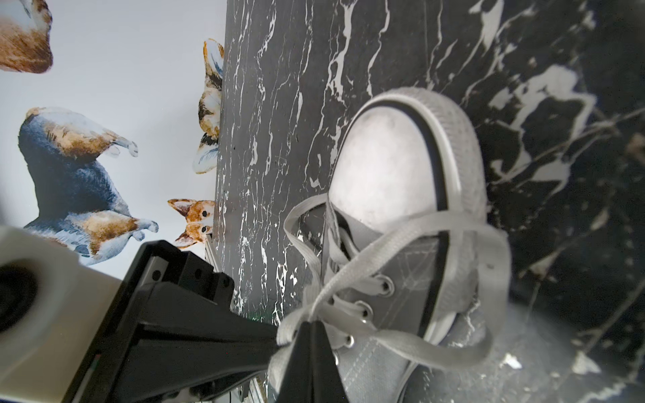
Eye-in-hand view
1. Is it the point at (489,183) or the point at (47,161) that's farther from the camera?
point at (47,161)
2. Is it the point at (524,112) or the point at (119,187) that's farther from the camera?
point at (119,187)
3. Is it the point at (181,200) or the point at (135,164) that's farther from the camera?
point at (181,200)
